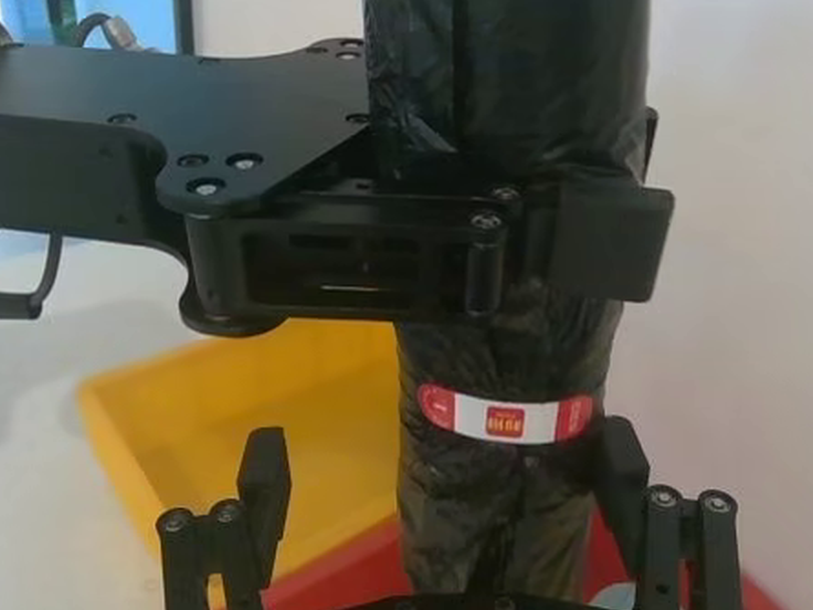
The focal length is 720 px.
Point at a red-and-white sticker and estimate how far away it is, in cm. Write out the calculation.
Position in the image: (466, 415)
Edge pixels: (423, 409), (587, 423)
Size in pixels = sqrt((587 - 423)^2 + (423 - 409)^2) = 165 px
True size: about 3.4 cm
Distance = focal length * true size / size in pixels = 720 * 3.4 / 165 = 14.8 cm
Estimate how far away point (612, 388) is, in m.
0.41
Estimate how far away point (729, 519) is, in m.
0.13
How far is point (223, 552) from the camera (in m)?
0.12
